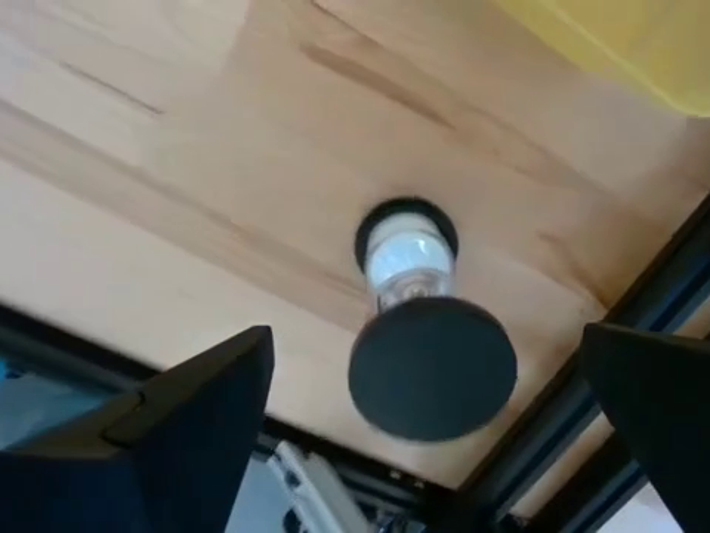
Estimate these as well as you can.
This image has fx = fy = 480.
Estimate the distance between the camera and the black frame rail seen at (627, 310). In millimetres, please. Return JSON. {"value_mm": 218}
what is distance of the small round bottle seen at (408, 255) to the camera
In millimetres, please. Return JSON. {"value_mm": 193}
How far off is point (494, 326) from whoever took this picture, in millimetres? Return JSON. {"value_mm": 124}
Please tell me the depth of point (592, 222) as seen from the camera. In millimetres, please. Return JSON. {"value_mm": 211}
